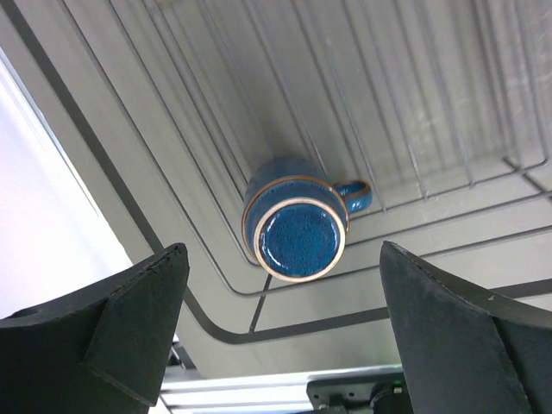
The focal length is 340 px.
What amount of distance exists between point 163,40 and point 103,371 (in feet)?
0.796

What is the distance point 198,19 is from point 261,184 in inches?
5.31

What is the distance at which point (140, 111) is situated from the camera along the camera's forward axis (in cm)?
28.1

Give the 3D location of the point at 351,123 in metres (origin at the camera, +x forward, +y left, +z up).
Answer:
(0.248, -0.052, 0.062)

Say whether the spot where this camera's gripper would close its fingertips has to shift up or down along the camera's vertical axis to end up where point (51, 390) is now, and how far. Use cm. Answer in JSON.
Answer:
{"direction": "down", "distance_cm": 1.7}

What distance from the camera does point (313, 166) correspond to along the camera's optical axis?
25.5 centimetres

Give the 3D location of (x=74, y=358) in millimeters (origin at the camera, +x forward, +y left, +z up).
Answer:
(71, 44, -32)

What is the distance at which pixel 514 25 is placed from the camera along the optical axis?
0.204m

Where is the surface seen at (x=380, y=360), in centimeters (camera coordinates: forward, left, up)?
(34.3, -10.3, -15.7)

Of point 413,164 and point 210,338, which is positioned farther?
point 210,338

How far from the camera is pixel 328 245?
0.184 metres

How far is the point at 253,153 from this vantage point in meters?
0.274

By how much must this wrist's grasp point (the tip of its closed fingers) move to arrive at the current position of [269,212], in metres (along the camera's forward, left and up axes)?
(0.031, 0.007, 0.016)

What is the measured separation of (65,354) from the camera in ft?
0.222

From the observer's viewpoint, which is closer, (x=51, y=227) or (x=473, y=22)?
(x=473, y=22)

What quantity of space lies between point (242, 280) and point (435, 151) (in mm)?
209

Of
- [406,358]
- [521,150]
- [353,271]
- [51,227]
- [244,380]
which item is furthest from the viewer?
[244,380]

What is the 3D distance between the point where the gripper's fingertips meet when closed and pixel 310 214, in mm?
37

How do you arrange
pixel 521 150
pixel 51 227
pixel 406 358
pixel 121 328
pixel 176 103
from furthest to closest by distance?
pixel 51 227 > pixel 176 103 > pixel 521 150 > pixel 406 358 > pixel 121 328

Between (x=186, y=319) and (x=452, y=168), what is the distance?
0.307 meters

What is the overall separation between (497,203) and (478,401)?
21.8 cm

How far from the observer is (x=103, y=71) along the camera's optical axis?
0.896ft

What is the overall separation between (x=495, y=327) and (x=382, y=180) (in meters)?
0.203

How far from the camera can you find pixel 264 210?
182mm

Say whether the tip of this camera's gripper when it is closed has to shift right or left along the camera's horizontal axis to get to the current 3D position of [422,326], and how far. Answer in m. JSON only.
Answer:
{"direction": "right", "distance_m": 0.042}

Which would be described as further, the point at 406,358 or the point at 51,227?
the point at 51,227

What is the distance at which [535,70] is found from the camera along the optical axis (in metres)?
0.211
